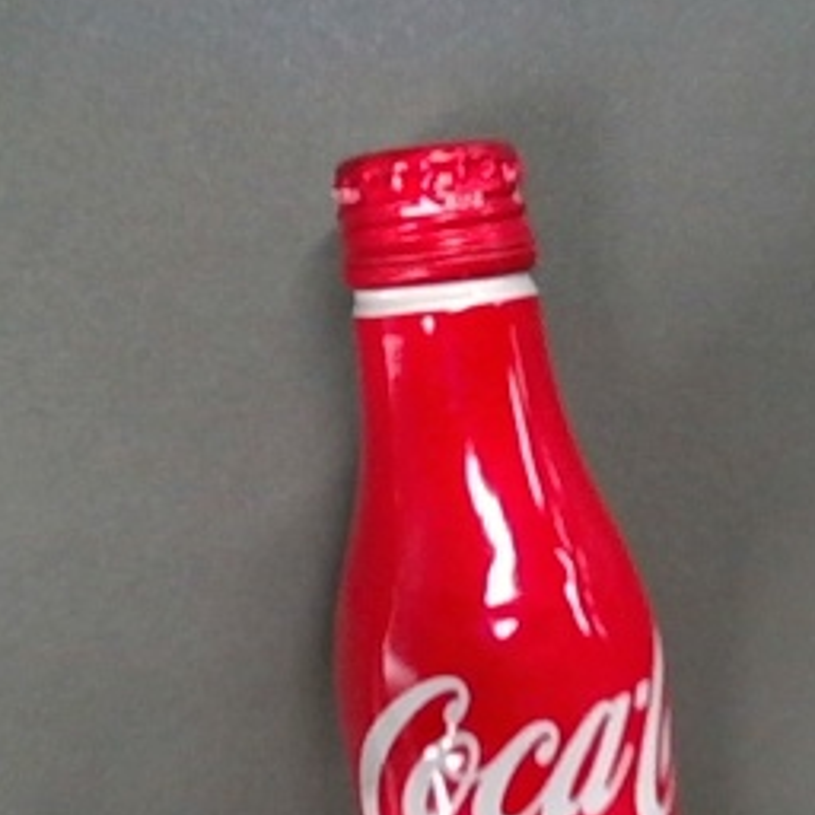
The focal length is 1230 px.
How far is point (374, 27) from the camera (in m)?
0.189
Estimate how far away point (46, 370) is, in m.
0.194
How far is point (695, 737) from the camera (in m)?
0.227
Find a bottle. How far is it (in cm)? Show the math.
Location: (510, 781)
Endpoints: (347, 757), (669, 711)
Span in the image = √((669 - 347)² + (757 - 711)²) = 325 px
Real span ≈ 4.7 cm
Distance from the camera = focal length · real span / span in the image = 1230 · 4.7 / 325 = 17.8 cm
